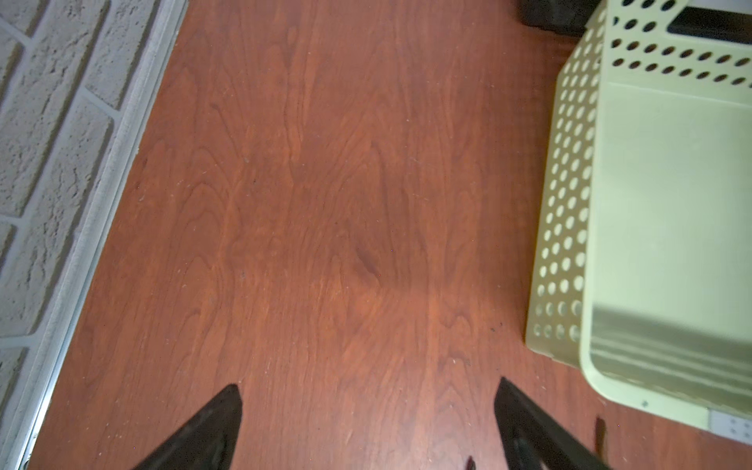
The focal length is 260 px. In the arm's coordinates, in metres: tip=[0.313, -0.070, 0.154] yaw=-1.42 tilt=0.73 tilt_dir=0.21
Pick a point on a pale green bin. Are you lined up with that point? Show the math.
Pale green bin: at (671, 204)
Going straight down, the gripper lands at: (378, 347)
Offset right in the image ≈ 0.277 m
Offset up in the image ≈ 0.118 m
Image right, in the arm's axes = (cos(yaw), sin(yaw)) = (cos(-1.42), sin(-1.42)) = (0.150, -0.989)
Image up, in the arm's axes = (-sin(yaw), cos(yaw)) = (0.989, 0.150)
Move = offset right × image right + offset up × image up = 0.277 × (0.150, -0.989) + 0.118 × (0.989, 0.150) = (0.158, -0.256) m
Target = tip + move = (0.313, -0.070) + (0.158, -0.256) = (0.471, -0.326) m
Length of the move = √(0.158² + (-0.256)²) = 0.301 m
Lined up (within 0.02 m)? 0.301 ≥ 0.02, so no
